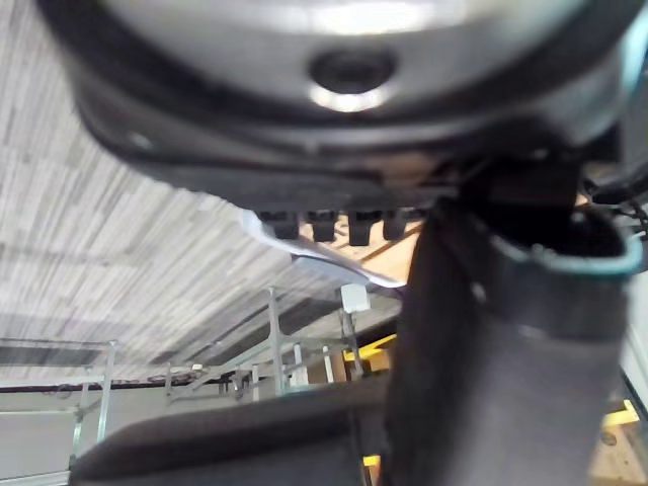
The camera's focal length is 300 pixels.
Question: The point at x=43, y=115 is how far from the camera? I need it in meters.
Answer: The point at x=43, y=115 sits about 0.732 m away.

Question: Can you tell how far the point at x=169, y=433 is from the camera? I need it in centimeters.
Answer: Maybe 7.5 cm.

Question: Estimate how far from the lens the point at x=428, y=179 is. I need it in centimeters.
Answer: Its depth is about 6.0 cm.

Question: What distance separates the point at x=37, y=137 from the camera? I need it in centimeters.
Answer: Close to 76.9 cm.

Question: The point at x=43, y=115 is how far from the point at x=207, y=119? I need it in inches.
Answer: Somewhere around 40.8 in.

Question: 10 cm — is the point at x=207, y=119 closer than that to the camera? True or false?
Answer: True.

